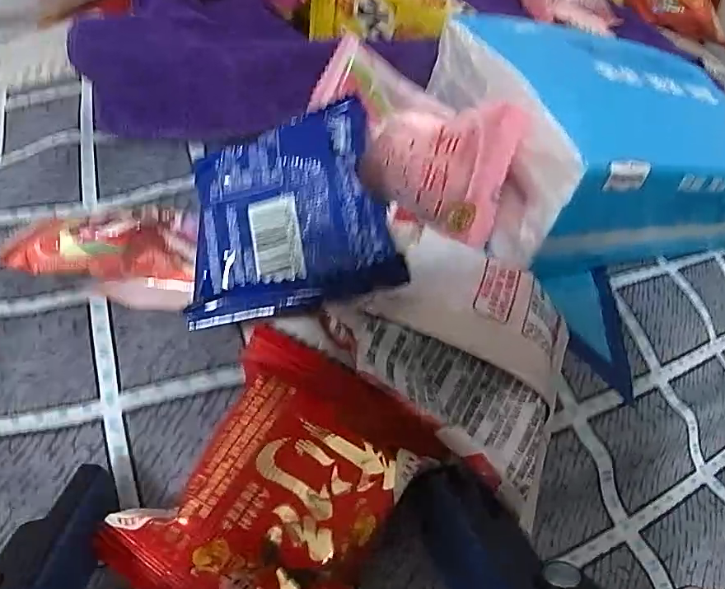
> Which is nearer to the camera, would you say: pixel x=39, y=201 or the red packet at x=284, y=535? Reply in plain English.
Of pixel x=39, y=201 and the red packet at x=284, y=535, nearest the camera position is the red packet at x=284, y=535.
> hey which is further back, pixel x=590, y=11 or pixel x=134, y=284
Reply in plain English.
Between pixel x=134, y=284 and pixel x=590, y=11, the one that lies farther from the camera is pixel x=590, y=11.
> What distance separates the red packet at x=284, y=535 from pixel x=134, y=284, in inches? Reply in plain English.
Taking depth into account, the red packet at x=284, y=535 and pixel x=134, y=284 are 3.3 inches apart.
